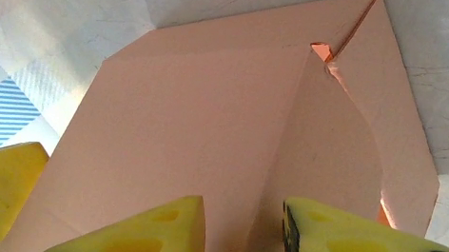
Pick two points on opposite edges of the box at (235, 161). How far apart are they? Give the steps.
Physical span ≈ 18.6 cm
Edge pixels: (29, 198), (422, 129)
Span in the image = sqrt((422 - 29)^2 + (198 - 129)^2) = 399 px
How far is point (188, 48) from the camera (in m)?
0.166
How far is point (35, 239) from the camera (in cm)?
16.0
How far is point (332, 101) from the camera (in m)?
0.114
